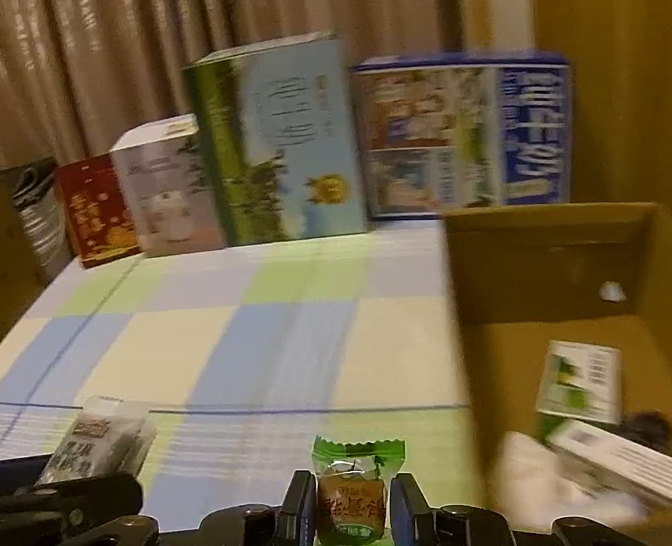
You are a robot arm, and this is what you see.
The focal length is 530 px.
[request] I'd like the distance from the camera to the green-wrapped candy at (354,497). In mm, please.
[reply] 132 millimetres.
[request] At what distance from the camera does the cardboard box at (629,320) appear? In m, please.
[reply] 0.51 metres.
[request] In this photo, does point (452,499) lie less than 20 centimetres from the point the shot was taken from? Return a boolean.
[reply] False
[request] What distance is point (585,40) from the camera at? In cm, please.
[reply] 68 centimetres.
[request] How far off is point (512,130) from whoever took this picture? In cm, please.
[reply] 67 centimetres.
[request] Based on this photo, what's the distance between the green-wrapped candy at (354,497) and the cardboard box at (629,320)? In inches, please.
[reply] 19 inches.
